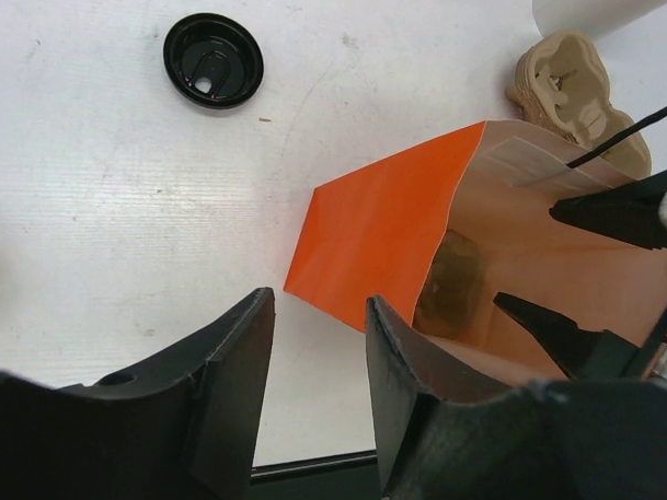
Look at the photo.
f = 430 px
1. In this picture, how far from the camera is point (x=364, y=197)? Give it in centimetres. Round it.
About 29 cm
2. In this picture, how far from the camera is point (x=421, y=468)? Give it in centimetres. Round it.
About 6 cm
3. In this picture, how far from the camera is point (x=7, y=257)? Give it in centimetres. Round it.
About 36 cm
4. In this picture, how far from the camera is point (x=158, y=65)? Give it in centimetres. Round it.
About 40 cm
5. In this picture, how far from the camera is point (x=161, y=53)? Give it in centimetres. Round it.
About 40 cm
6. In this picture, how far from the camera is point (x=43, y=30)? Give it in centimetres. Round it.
About 37 cm
